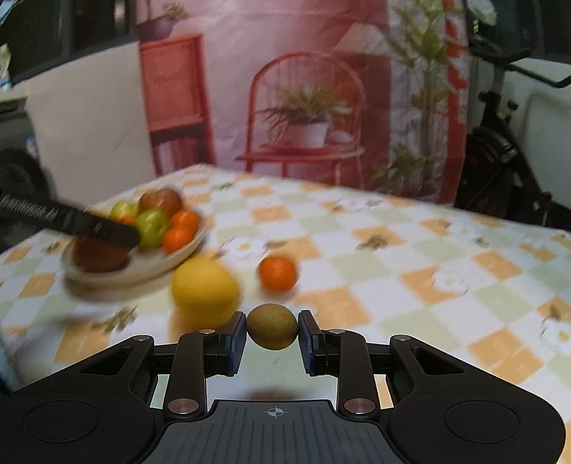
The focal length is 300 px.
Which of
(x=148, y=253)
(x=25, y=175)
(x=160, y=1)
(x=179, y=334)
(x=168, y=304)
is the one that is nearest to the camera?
(x=179, y=334)

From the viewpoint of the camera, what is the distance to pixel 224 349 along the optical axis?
0.322ft

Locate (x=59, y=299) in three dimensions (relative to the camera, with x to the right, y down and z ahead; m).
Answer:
(-0.252, 0.072, 0.259)

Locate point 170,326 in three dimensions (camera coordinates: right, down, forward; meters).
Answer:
(-0.097, 0.080, 0.232)

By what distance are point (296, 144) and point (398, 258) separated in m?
0.757

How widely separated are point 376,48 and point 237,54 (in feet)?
1.592

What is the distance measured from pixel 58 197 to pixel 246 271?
1.341 meters

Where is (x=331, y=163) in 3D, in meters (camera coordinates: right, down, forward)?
(0.165, -0.244, 1.046)

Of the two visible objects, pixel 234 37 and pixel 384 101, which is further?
pixel 384 101

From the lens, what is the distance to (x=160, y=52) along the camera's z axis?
758mm

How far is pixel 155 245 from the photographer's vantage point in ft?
1.092

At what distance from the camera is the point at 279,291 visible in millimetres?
263

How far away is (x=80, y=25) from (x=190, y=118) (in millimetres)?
938

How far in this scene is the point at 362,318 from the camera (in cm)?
23.4

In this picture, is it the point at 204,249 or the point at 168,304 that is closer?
the point at 168,304

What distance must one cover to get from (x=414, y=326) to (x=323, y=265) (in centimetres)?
12.0

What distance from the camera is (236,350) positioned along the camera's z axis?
0.343 feet

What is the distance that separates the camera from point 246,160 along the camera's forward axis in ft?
3.237

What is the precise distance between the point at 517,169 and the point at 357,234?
1.049 meters

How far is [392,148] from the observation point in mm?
1069

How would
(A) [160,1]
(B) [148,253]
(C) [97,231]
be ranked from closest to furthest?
(C) [97,231], (B) [148,253], (A) [160,1]

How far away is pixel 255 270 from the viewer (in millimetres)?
308

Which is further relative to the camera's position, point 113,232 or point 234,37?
point 234,37
